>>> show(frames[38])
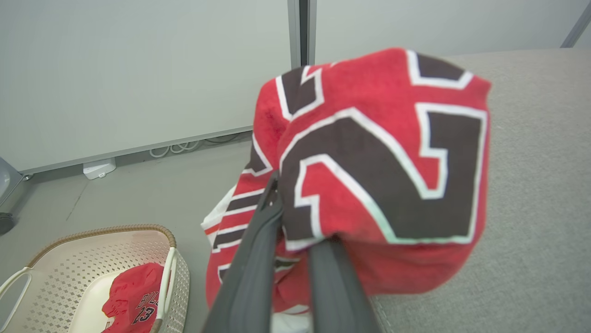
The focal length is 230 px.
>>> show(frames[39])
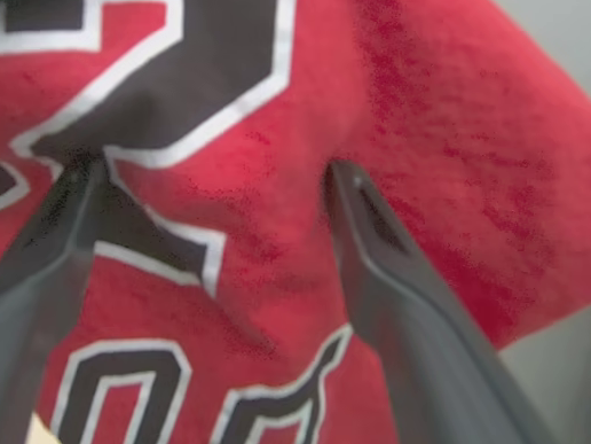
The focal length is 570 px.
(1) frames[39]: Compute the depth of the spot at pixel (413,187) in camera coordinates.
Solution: Roughly 113 millimetres
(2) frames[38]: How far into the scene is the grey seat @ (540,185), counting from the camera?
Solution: Roughly 195 millimetres
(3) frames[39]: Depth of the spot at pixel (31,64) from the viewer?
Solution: Roughly 61 millimetres
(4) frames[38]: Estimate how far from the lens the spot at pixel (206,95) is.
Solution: Roughly 670 millimetres
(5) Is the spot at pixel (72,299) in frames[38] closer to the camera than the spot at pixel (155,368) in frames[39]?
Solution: No
